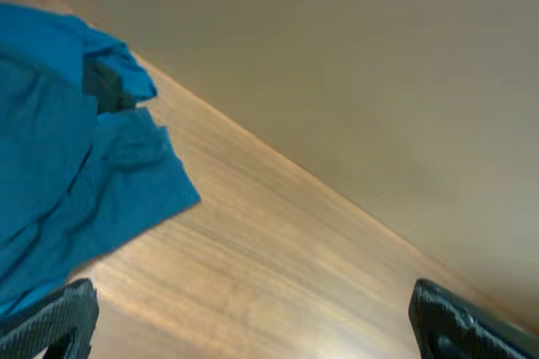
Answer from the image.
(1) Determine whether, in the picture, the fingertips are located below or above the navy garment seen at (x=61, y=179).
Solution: below
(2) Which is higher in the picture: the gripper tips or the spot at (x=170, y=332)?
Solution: the gripper tips
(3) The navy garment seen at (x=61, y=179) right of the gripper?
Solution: no
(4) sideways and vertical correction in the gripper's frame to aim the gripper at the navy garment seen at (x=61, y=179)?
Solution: left: 9.1 in; down: 3.7 in
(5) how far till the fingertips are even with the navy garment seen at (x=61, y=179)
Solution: roughly 10.8 in
